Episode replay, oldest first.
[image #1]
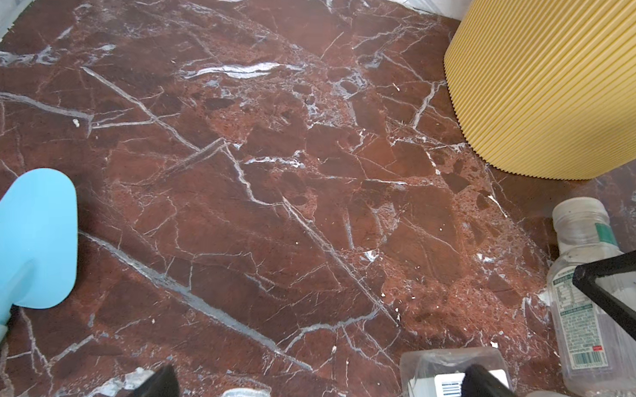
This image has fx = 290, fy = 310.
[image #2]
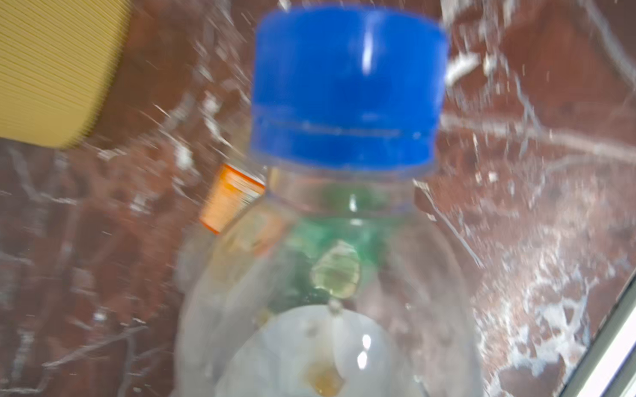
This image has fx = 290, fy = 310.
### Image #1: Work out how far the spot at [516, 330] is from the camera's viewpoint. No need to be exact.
Around 24 cm.

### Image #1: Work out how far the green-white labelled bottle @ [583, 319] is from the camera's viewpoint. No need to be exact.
Around 22 cm.

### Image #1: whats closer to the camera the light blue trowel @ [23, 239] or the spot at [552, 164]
The light blue trowel @ [23, 239].

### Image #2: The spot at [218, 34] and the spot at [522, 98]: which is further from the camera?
The spot at [218, 34].

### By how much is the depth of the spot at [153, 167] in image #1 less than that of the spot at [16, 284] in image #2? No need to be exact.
7 cm.

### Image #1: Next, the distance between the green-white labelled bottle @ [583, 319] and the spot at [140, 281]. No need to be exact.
Around 34 cm.

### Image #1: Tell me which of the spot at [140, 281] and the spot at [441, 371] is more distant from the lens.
The spot at [140, 281].

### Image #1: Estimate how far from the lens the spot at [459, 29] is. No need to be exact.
Around 36 cm.

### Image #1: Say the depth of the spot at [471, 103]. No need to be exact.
Around 32 cm.

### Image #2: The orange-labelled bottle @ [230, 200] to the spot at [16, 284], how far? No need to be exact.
Around 33 cm.

